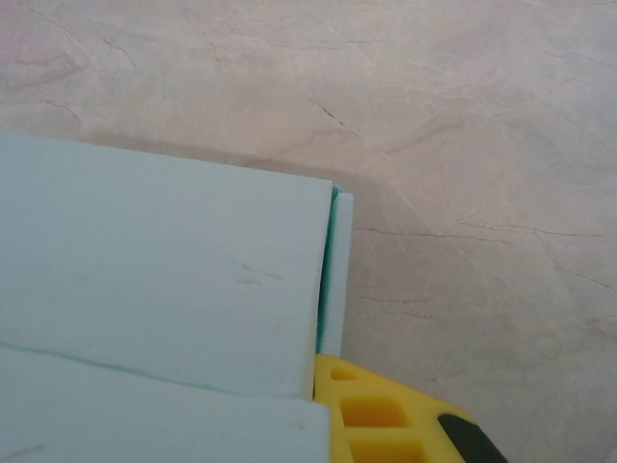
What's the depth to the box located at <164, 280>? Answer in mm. 95 millimetres.
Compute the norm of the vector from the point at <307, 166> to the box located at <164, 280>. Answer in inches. 4.6 inches.
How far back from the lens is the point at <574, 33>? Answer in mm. 203 millimetres.
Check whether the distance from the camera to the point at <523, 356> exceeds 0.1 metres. Yes.
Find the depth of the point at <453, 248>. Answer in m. 0.162 metres.
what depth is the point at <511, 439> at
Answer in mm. 129 millimetres.
